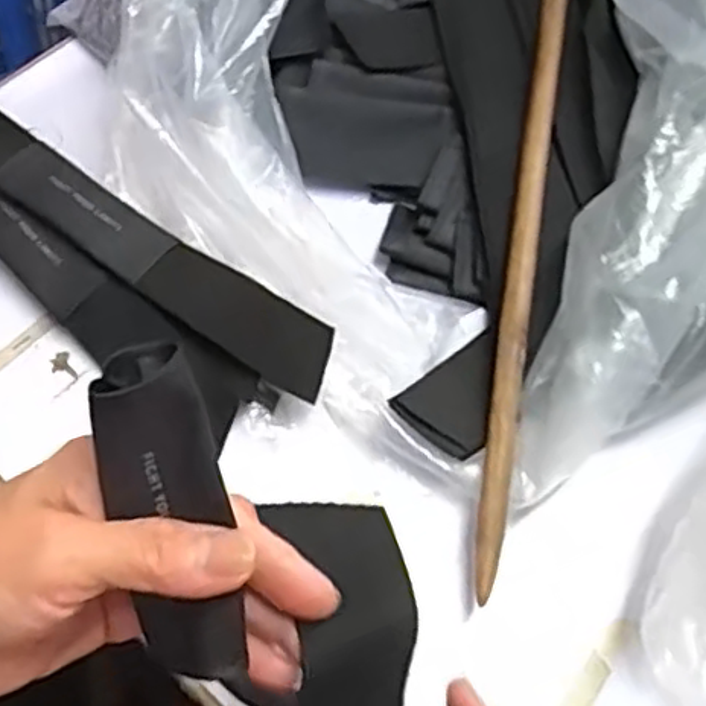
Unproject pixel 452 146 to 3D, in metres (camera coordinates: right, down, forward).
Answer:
(0.053, -0.115, 0.486)

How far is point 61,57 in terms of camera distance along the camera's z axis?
0.53 meters

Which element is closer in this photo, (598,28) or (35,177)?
(35,177)

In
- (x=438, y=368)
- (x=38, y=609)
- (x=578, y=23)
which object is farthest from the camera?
(x=578, y=23)

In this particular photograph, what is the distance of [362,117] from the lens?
1.613ft

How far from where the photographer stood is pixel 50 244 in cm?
43.0

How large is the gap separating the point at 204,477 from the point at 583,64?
34.2 centimetres

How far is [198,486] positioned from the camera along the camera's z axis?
0.26 meters

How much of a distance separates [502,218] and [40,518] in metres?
0.30

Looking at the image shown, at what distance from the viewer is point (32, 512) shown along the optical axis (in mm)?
246

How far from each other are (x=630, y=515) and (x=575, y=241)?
12.9cm

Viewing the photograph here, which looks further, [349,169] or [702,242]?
[349,169]

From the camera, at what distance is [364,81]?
0.49 metres

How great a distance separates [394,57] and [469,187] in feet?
0.31

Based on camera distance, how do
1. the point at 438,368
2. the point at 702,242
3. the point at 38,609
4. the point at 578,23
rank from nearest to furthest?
the point at 38,609, the point at 702,242, the point at 438,368, the point at 578,23

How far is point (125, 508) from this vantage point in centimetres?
25.6

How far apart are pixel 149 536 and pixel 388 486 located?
0.19m

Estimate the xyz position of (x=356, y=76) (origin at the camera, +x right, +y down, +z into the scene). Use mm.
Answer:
(1, -159, 494)

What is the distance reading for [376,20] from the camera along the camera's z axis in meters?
0.51

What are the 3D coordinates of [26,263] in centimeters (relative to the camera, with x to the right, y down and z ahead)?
(-17.4, -4.7, 43.9)

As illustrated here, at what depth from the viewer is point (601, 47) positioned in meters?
0.49

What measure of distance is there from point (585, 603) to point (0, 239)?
335mm

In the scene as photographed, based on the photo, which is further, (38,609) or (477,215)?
(477,215)
